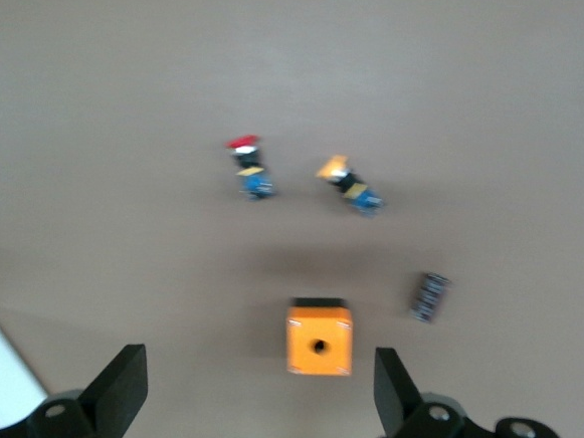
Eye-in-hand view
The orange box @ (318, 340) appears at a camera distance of 0.492 m.
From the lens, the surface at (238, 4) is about 0.458 m away.
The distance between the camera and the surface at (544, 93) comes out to 0.464 m.
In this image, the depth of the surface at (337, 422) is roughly 0.578 m.
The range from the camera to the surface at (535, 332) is 0.531 m.
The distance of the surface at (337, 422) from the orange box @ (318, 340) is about 0.176 m.
